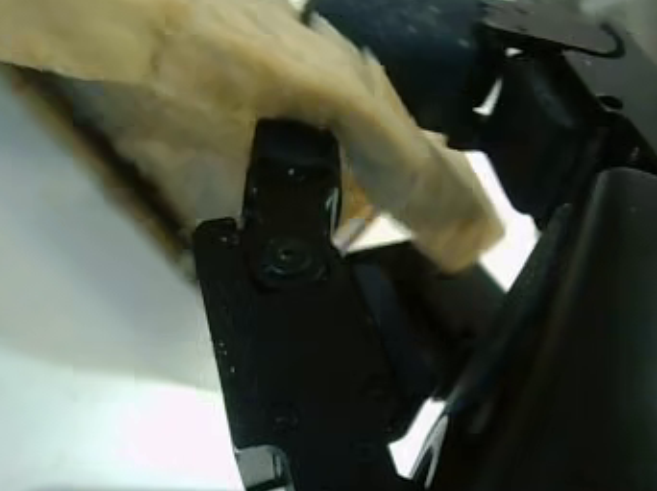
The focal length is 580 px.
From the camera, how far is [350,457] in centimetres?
7.0

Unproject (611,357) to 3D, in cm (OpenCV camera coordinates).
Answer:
(3.0, 1.2, 5.7)

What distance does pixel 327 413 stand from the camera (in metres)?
0.07

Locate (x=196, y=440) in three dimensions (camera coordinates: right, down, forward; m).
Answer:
(-0.075, 0.112, 0.338)

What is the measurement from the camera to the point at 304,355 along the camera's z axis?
0.08 m

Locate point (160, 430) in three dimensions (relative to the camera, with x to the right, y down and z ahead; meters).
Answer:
(-0.091, 0.101, 0.326)

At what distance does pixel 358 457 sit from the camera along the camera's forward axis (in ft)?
0.23

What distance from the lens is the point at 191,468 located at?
0.33 meters

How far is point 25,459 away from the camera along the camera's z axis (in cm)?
28.7

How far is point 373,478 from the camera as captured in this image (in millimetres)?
68

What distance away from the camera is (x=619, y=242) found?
65 millimetres

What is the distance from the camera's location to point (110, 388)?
0.31m
